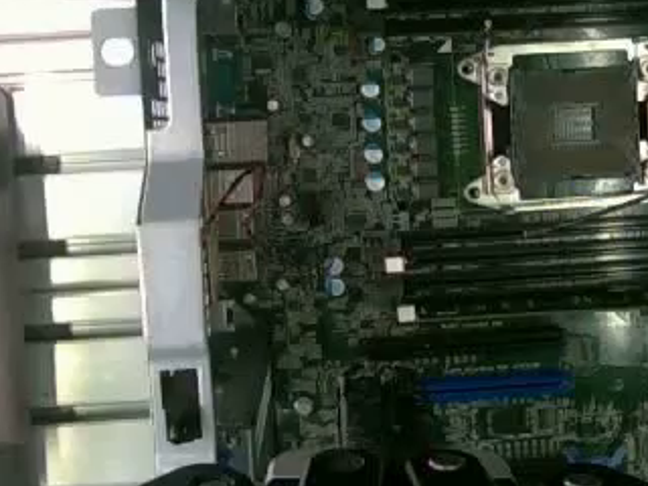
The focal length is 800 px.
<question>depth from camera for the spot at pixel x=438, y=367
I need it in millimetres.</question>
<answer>370</answer>
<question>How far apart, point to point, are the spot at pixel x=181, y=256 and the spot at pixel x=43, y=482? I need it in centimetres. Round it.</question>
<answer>24</answer>
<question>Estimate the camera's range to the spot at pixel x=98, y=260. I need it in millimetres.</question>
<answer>383</answer>
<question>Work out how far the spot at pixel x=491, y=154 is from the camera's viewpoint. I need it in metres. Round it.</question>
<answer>0.35</answer>
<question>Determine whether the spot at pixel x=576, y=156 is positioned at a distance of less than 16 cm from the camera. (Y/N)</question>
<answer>N</answer>
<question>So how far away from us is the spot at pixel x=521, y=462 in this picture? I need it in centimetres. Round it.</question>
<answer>38</answer>
